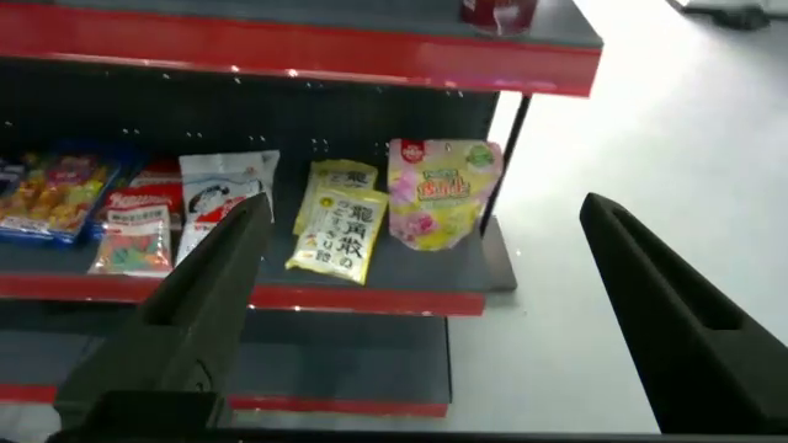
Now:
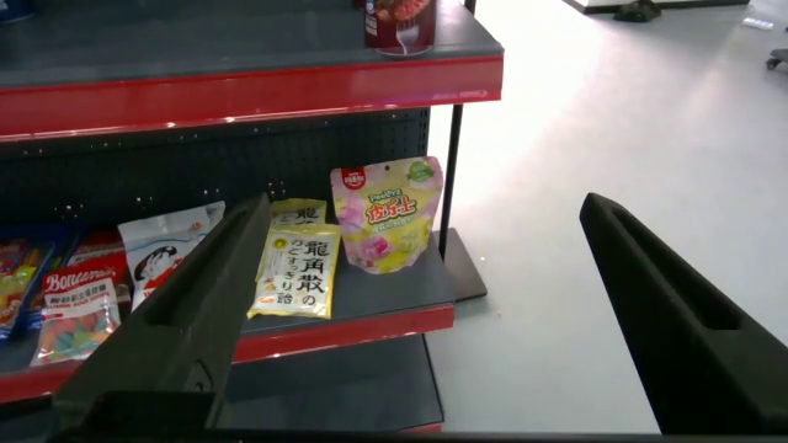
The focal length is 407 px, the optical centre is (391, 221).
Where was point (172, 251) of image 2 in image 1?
[225, 191]
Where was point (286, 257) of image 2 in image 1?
[330, 217]
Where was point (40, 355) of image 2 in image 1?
[97, 264]
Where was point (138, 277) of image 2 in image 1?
[191, 210]
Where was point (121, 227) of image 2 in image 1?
[181, 159]
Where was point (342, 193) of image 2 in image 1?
[398, 164]
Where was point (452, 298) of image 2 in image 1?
[483, 287]
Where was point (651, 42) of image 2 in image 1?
[750, 54]
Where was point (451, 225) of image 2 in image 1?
[493, 215]
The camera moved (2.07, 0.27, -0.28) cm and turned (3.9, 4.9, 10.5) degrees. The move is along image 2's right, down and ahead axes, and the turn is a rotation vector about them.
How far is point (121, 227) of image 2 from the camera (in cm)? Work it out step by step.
In image 1: (181, 159)
Lens distortion: small
Without the rotation = (181, 159) rotated by (-3.9, -4.9, -10.5) degrees = (130, 229)
Shift in x = 130 - 121 = 9 px, too small to triangulate
Depth by eye ≈ 69.6 cm
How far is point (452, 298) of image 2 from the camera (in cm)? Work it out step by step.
In image 1: (483, 287)
Lens distortion: small
Without the rotation = (483, 287) rotated by (-3.9, -4.9, -10.5) degrees = (461, 300)
Shift in x = 461 - 452 = 9 px, too small to triangulate
Depth by eye ≈ 69.0 cm
